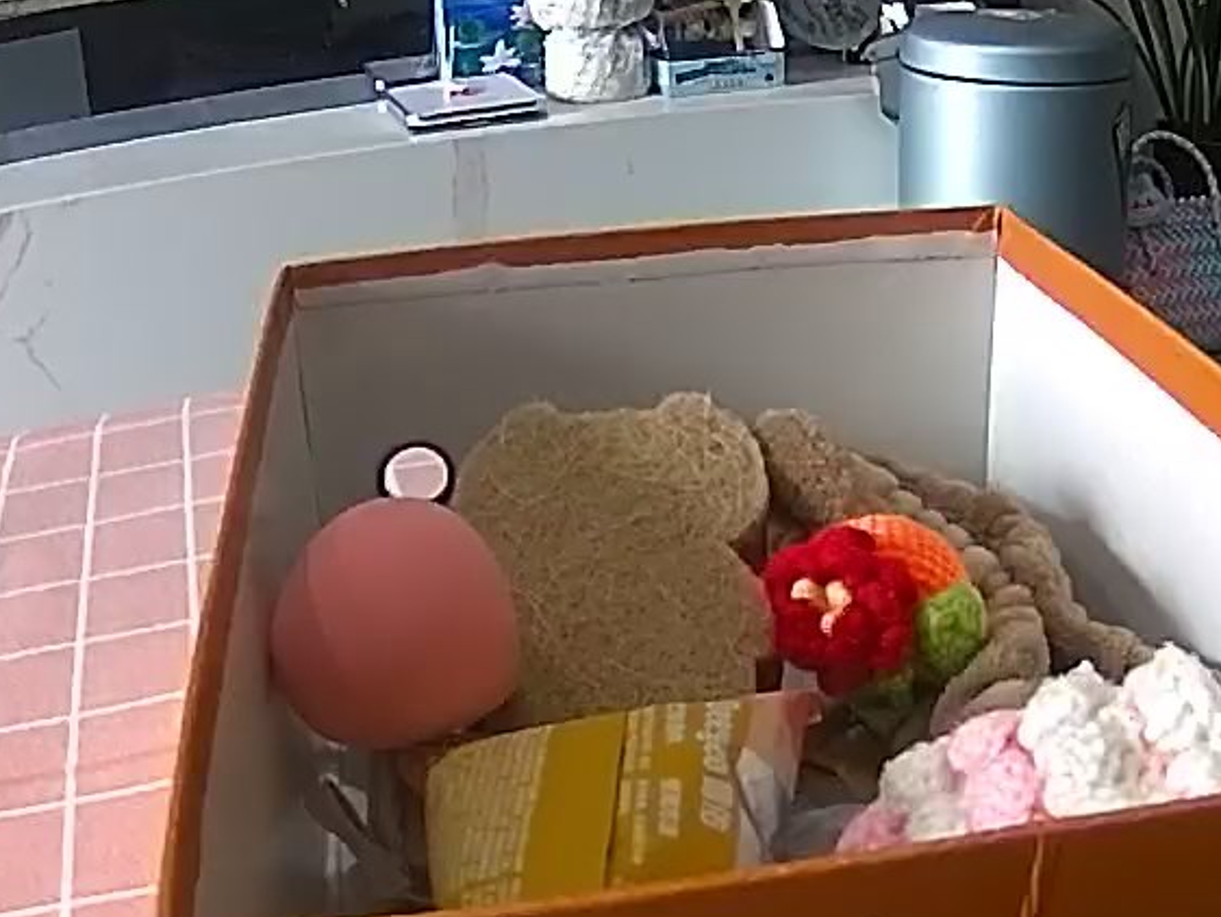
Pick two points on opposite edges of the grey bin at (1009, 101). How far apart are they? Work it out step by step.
Physical size ≈ 21.7 cm
Edges: (900, 129), (1117, 144)
Size in the image = √((1117 - 900)² + (144 - 129)²) = 218 px
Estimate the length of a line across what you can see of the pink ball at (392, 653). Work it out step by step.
Physical size ≈ 5.1 cm
Edges: (392, 498), (392, 748)
Size in the image = 748 - 498 = 250 px
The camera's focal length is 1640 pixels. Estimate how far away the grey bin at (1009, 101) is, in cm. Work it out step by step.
Depth = focal length · physical size / size in the image = 1640 · 21.7 / 218 = 163.2 cm
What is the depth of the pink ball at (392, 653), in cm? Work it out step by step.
Depth = focal length · physical size / size in the image = 1640 · 5.1 / 250 = 33.5 cm
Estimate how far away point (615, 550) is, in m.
0.37
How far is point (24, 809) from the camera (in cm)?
40.7
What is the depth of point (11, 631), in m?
0.49
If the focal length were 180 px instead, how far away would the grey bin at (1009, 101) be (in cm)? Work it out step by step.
Depth = focal length · physical size / size in the image = 180 · 21.7 / 218 = 17.9 cm
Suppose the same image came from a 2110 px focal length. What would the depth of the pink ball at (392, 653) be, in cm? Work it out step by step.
Depth = focal length · physical size / size in the image = 2110 · 5.1 / 250 = 43.0 cm
